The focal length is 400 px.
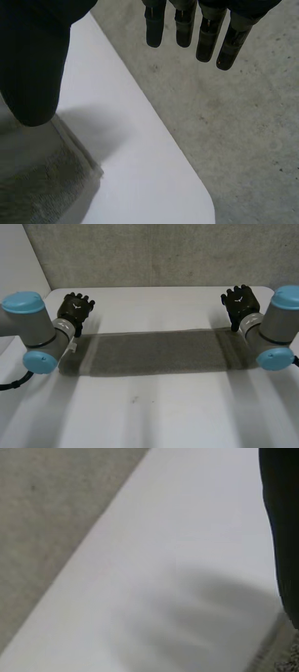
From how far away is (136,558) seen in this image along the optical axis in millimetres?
401

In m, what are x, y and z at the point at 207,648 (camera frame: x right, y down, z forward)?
(0.035, 0.055, 0.252)

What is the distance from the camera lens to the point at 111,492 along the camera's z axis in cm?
58.1

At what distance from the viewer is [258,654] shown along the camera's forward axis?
220mm

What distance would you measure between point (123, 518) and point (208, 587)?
0.784 feet

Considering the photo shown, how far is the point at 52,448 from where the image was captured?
1.759ft

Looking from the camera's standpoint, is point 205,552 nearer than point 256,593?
No

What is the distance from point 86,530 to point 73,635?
8.20 inches

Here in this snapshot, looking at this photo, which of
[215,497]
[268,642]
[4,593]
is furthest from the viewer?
[4,593]

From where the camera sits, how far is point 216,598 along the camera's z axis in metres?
0.274

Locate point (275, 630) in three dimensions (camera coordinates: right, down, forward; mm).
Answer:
(67, 38, 222)

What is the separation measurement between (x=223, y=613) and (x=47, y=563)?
35.7 centimetres

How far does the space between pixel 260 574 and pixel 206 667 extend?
0.220 feet

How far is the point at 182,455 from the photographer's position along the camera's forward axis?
47.5cm

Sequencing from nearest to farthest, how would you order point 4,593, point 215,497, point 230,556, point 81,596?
1. point 230,556
2. point 215,497
3. point 81,596
4. point 4,593

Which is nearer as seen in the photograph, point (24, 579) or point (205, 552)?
point (205, 552)

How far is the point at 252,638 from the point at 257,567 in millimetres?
53

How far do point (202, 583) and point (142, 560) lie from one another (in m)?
0.105

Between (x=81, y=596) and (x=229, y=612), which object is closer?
(x=229, y=612)

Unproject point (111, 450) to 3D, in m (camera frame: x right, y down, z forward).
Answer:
(-0.055, -0.156, 0.572)

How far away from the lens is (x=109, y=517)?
54.9 centimetres

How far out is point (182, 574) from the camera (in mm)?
322

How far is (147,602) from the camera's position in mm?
336
